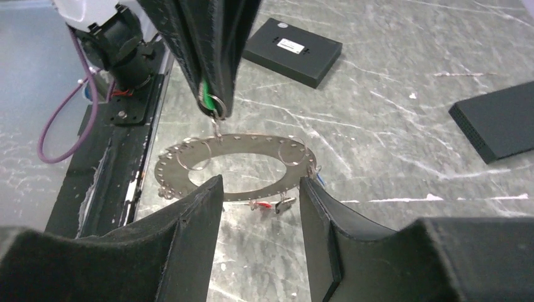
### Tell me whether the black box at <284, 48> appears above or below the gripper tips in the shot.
above

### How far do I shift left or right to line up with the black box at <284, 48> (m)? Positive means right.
0.027

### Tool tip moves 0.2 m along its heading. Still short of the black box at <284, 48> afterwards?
yes

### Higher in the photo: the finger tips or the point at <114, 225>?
the finger tips

